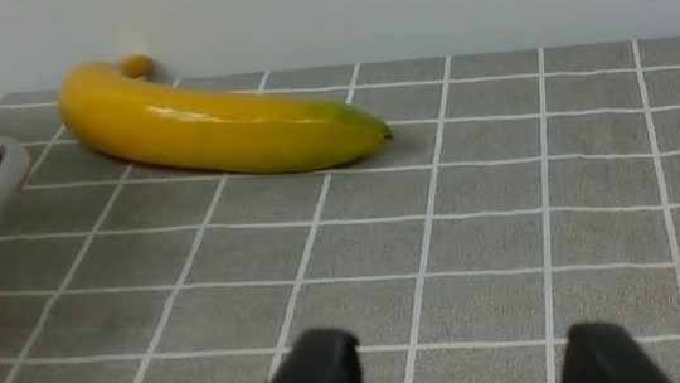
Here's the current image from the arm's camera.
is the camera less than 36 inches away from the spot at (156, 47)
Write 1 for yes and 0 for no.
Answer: 1
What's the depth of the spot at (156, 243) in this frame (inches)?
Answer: 17.8 inches.
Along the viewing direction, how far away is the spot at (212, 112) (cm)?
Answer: It's 47.5 centimetres away.
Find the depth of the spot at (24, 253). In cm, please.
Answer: That's 46.0 centimetres.
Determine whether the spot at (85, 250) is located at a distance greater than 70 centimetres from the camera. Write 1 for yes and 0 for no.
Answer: 0
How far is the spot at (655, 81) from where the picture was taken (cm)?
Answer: 49.4 centimetres.
